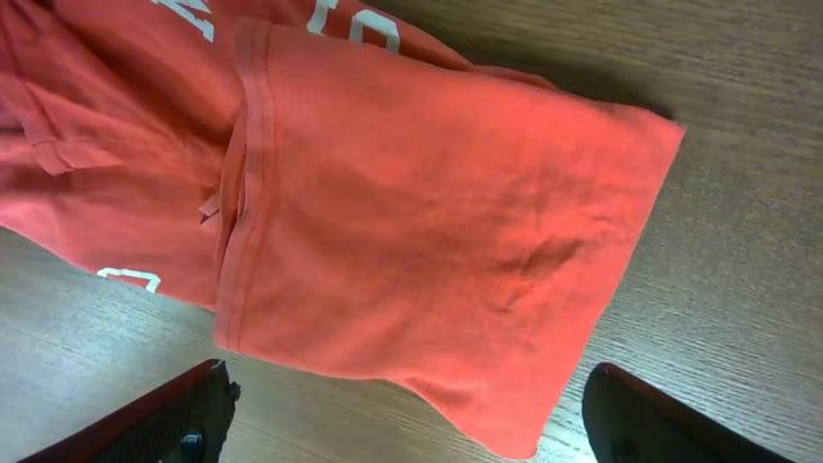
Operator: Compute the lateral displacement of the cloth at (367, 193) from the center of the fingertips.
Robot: left 2.2 cm
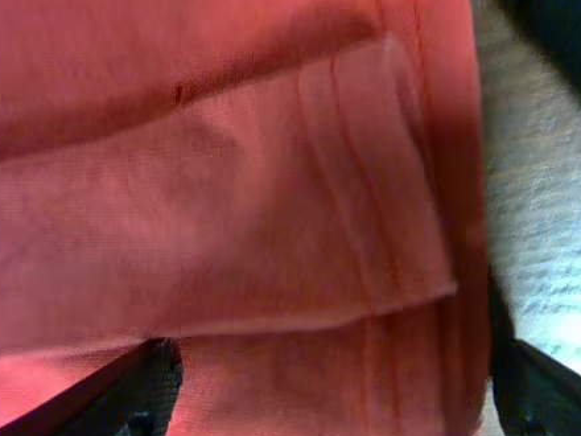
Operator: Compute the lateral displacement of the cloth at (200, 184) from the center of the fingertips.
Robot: left 2.9 cm
